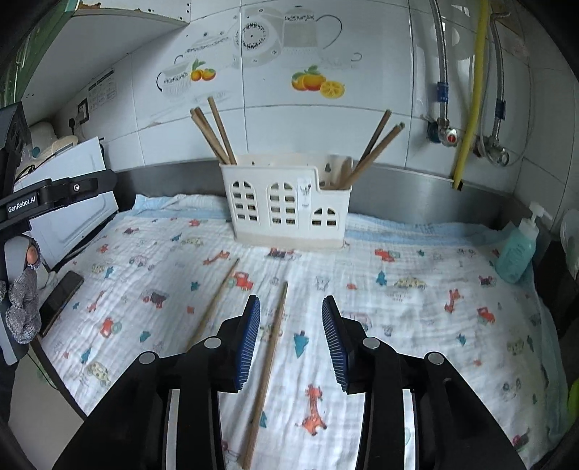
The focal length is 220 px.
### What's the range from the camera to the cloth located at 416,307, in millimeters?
The cloth located at 416,307 sits about 255 millimeters away.

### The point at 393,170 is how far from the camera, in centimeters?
I'd say 37.4 centimeters.

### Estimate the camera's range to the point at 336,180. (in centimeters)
33.9 centimeters or so.

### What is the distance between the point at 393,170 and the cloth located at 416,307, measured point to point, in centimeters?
It's about 25.8 centimeters.

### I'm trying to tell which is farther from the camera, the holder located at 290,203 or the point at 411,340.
The holder located at 290,203 is the farther one.

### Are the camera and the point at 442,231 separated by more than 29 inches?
nope

